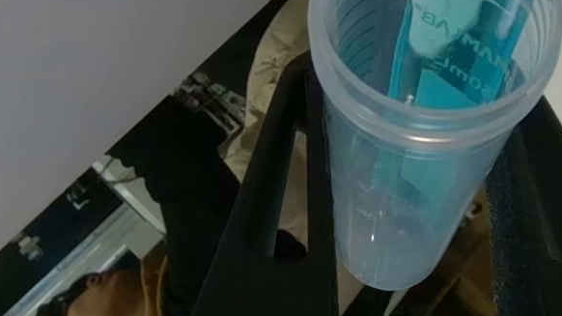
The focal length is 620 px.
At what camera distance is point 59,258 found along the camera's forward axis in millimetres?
3456

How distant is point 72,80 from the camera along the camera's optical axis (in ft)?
1.793

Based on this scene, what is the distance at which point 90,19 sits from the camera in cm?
49.8

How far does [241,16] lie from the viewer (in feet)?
2.524

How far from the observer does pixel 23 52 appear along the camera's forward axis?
0.462 m

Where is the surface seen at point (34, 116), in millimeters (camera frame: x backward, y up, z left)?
(-537, 36, 201)

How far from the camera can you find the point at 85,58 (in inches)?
21.01

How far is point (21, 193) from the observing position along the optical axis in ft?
2.068

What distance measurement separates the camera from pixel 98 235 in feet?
11.056

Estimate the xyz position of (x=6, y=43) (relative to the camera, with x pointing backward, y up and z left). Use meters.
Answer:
(-0.439, 0.078, 0.185)

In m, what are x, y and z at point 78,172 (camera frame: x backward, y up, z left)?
(-0.694, -0.013, 0.212)

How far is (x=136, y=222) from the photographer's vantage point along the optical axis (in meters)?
3.254

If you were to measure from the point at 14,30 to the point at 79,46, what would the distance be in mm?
84
